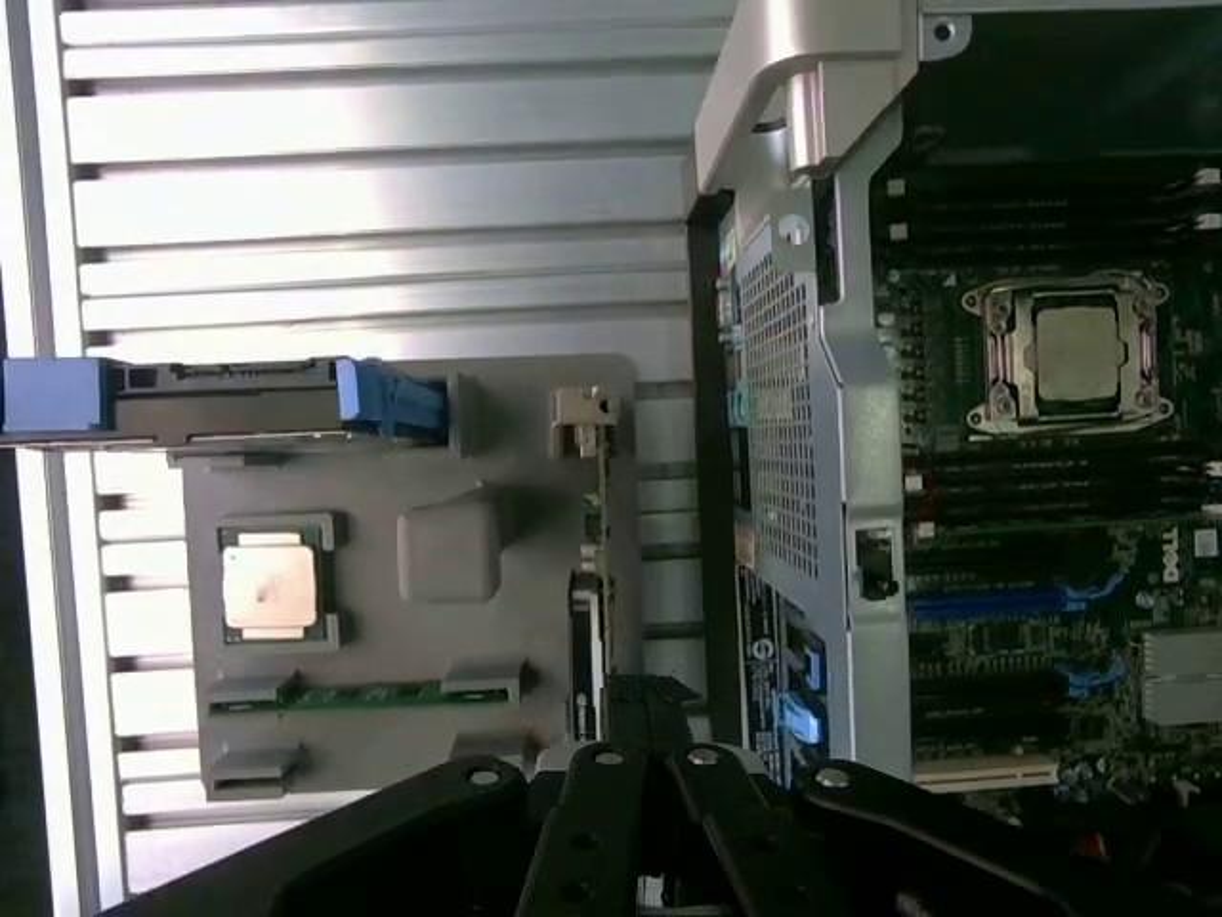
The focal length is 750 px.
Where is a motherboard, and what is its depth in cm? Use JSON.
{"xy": [1051, 297], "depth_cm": 35.4}
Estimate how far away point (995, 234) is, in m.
0.35
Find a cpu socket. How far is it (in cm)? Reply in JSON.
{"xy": [1072, 342], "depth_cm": 35.1}
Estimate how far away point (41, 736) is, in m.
0.36
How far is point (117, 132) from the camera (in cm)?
36.2
